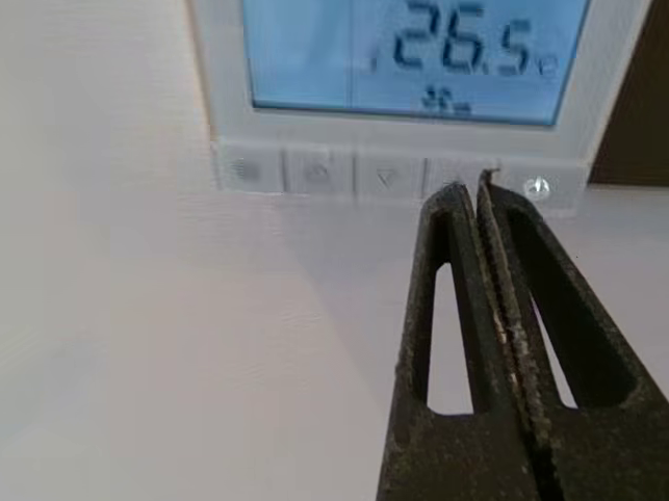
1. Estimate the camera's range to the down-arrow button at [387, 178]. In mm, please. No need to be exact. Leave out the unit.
158
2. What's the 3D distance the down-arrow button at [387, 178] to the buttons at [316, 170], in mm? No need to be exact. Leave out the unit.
17
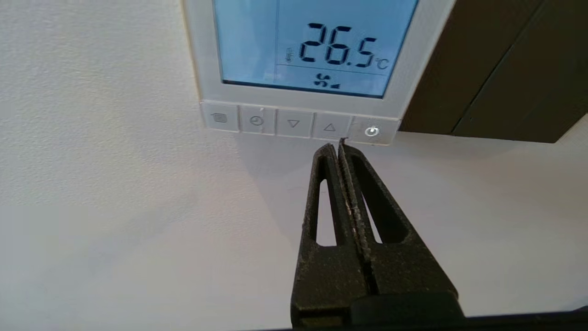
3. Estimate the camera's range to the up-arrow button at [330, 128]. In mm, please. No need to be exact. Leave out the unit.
136
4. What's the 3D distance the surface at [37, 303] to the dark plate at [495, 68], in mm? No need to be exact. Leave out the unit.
508
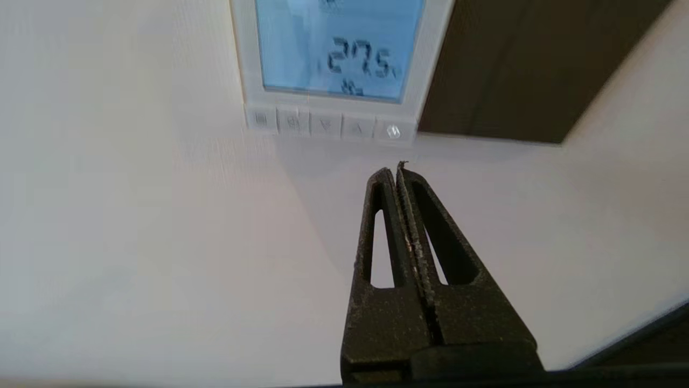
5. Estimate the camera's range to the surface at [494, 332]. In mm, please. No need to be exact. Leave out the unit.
71
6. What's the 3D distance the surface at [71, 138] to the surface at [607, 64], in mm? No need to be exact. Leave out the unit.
296
